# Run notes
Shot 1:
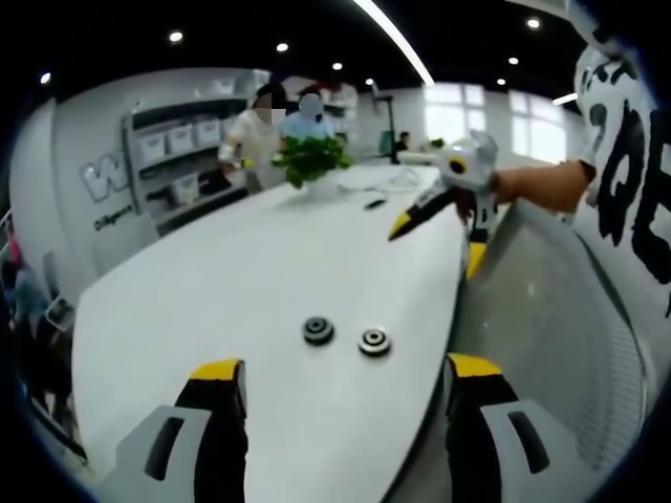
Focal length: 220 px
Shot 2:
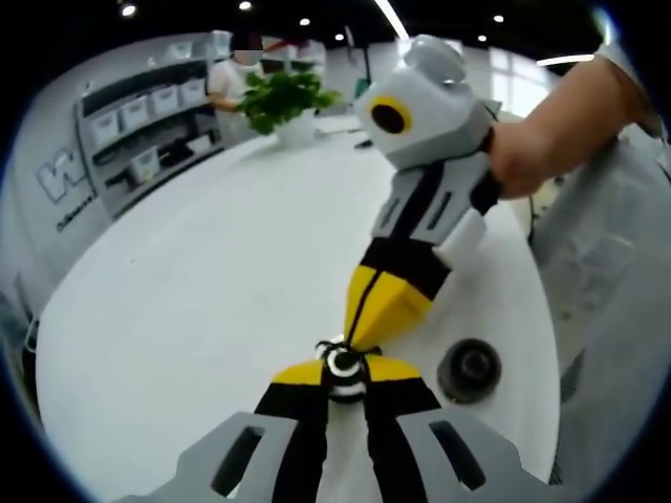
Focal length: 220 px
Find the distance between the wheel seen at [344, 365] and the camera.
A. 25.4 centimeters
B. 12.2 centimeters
B

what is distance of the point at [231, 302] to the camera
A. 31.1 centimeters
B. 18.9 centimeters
B

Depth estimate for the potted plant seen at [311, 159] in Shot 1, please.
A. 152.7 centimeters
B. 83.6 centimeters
B

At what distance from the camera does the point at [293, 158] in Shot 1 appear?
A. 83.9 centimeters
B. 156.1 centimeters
A

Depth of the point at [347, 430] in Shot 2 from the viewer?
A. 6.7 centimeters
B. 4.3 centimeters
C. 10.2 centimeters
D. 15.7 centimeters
C

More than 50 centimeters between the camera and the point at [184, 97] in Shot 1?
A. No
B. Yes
B

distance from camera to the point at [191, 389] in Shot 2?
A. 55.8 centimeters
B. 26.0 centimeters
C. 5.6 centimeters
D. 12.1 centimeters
D

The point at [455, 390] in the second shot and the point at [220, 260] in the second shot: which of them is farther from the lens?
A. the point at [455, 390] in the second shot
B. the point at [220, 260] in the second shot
B

